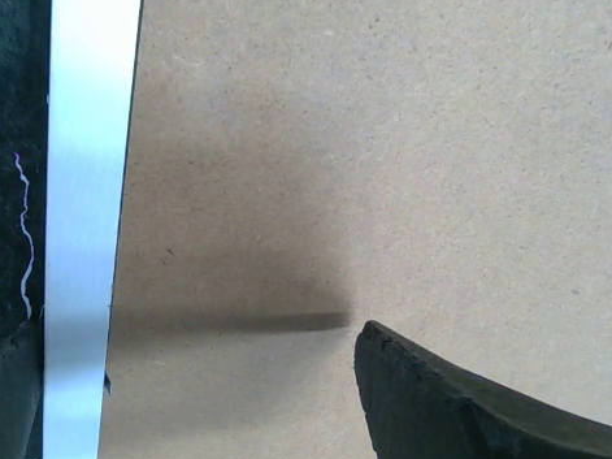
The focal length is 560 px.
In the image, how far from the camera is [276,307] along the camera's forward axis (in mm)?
153

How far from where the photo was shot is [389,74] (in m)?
0.133

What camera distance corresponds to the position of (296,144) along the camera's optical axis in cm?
13.3

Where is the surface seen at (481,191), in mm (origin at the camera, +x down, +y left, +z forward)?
(-10, -45, 159)

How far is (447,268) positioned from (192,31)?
9.8cm

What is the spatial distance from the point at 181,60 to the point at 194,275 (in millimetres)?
52

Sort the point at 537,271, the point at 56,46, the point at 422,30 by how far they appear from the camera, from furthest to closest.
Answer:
the point at 537,271 > the point at 422,30 > the point at 56,46

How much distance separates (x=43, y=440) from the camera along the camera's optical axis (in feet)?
0.472

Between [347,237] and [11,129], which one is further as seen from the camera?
[347,237]

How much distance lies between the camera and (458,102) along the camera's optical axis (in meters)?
0.143

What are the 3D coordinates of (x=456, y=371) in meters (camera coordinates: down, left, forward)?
(0.027, -0.028, 0.110)

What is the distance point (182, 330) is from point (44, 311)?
0.036 meters

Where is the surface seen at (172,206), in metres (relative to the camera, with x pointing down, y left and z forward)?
(-0.005, 0.031, 0.128)

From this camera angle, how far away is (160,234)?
0.130 metres

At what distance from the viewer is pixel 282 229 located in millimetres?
142

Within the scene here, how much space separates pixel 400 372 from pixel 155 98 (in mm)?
76

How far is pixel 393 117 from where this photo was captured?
13.9 centimetres

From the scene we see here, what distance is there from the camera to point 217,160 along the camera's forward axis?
0.417 ft

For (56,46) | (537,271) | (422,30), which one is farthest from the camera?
(537,271)

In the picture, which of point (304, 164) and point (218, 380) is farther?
point (218, 380)

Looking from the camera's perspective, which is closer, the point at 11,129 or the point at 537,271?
the point at 11,129

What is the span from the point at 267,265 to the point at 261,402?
49 millimetres

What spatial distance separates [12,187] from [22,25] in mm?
35
